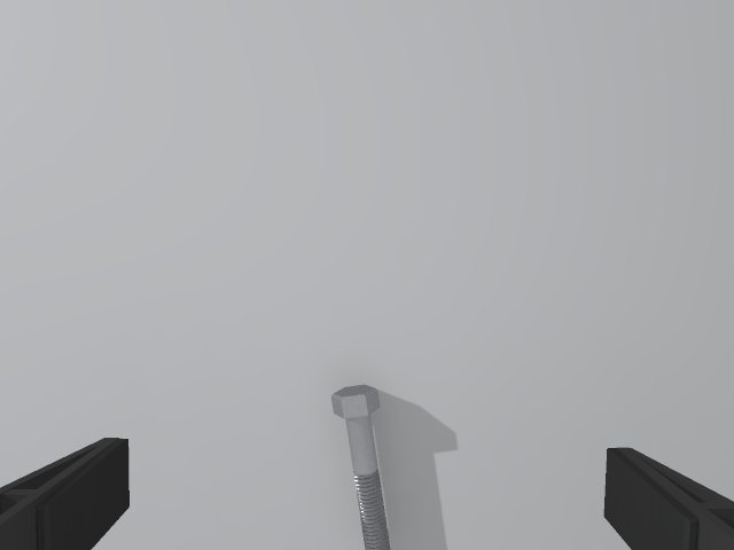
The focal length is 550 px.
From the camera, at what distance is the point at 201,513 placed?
133 millimetres

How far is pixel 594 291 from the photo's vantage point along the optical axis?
128 mm

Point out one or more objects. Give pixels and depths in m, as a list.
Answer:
- bolt (364, 460): 0.123 m

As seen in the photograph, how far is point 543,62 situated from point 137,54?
0.304 ft

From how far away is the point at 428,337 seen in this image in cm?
12.9

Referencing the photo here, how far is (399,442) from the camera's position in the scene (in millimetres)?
131

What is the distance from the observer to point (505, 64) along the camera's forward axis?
125 millimetres

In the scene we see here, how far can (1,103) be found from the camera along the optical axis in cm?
12.7

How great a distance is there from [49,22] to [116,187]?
40mm

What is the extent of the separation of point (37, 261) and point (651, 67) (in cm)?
14.9

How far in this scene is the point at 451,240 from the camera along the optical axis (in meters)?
0.127

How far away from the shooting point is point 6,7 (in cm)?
12.6

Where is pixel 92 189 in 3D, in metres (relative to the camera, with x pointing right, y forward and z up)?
(-0.064, 0.128, 0.020)

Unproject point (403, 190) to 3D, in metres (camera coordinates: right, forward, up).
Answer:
(0.008, 0.127, 0.019)

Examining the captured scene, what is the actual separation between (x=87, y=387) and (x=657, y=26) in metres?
0.156
